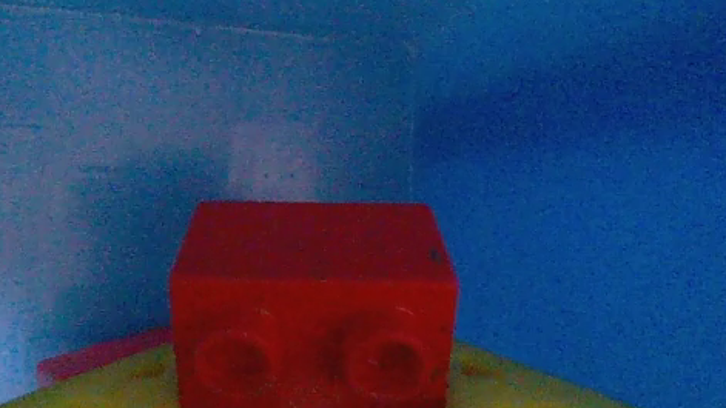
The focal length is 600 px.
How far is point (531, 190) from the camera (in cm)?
10.2
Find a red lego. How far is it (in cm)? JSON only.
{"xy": [313, 308], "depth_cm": 6.3}
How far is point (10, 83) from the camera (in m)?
0.122
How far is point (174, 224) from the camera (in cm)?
12.7
